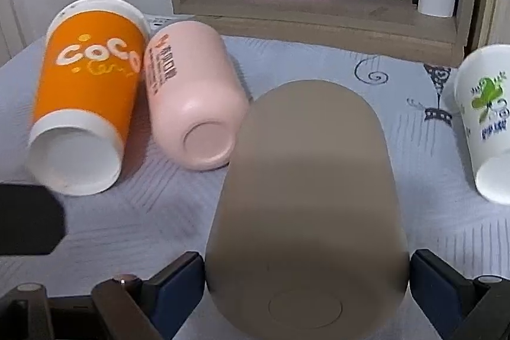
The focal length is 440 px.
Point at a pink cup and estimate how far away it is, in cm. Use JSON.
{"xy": [196, 95], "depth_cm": 22.9}
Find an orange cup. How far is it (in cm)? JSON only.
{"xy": [98, 39], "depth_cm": 25.7}
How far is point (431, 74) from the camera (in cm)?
35.0
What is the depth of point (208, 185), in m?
0.253
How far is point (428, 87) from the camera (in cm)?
33.5
